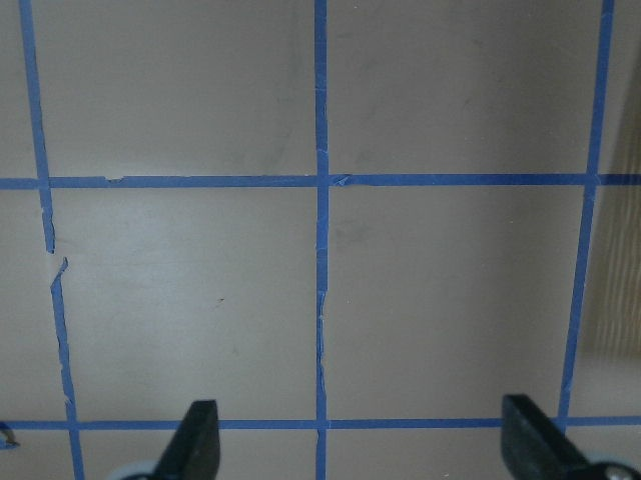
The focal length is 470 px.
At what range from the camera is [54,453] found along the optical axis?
46.4 centimetres

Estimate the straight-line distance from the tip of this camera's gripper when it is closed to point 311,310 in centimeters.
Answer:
27.6

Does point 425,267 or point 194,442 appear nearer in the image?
point 194,442

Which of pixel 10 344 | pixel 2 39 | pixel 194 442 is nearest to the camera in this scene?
pixel 194 442

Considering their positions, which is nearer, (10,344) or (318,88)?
(318,88)

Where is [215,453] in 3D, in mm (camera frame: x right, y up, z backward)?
(-33, -65, -142)

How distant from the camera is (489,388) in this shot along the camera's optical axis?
45.3 centimetres

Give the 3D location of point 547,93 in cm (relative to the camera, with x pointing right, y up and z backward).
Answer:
(19.1, 12.5, -39.6)

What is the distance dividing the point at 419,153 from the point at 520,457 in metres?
0.309

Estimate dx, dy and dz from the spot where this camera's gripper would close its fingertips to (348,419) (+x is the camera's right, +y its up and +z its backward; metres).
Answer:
(0.013, -0.119, -0.299)

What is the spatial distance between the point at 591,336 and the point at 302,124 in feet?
1.102

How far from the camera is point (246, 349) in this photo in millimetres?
443

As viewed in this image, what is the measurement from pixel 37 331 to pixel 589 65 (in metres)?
0.548

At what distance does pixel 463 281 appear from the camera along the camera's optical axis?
430 millimetres

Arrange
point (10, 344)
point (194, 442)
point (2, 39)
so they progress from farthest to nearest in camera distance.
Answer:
point (10, 344), point (2, 39), point (194, 442)

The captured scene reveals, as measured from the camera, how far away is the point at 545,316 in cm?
43.8

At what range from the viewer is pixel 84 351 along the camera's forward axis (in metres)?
0.441

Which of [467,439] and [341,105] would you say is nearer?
[341,105]

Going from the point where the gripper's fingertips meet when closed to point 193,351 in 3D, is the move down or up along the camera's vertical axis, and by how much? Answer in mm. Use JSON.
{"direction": "down", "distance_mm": 48}

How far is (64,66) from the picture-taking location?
1.273 ft

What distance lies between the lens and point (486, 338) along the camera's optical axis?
0.442 metres

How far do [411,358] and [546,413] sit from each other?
0.149m

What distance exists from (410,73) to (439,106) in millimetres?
37

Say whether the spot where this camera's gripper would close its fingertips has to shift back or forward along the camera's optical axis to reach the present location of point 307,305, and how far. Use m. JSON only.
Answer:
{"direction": "forward", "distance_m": 0.274}

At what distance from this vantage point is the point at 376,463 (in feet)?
1.539

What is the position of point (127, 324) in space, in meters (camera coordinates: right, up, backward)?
(-0.183, -0.079, -0.436)

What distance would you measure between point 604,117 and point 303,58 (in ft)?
0.863
